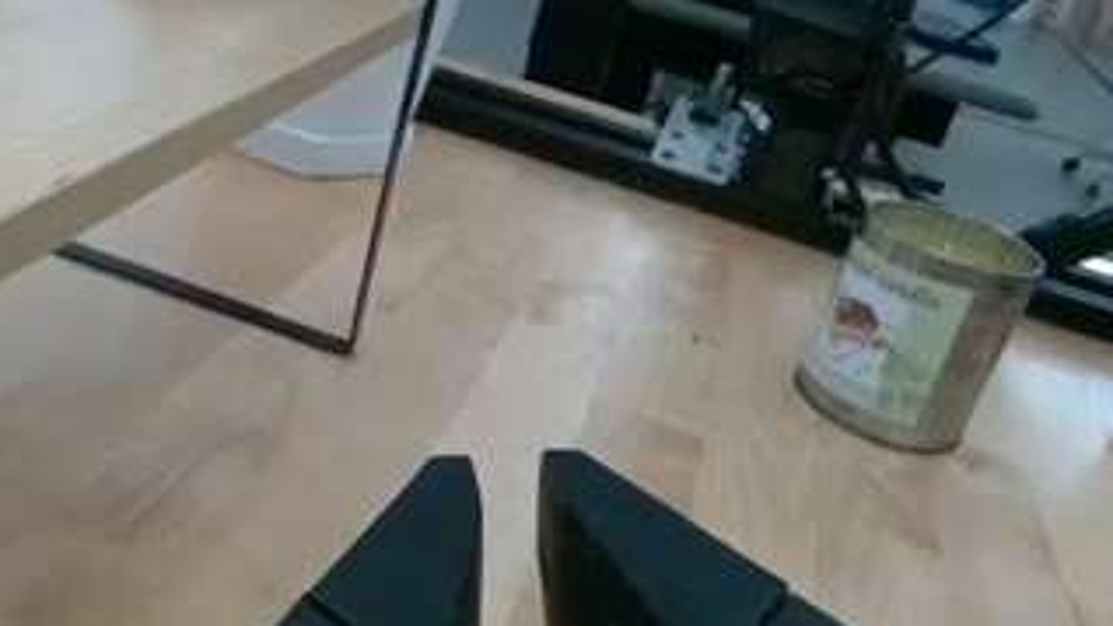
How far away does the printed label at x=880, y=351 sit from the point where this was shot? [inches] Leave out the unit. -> 19.0
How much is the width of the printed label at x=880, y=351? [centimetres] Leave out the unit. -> 4.9
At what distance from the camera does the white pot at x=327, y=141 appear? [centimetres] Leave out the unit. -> 61.9
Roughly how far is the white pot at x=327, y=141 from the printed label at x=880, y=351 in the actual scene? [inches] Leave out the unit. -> 11.8
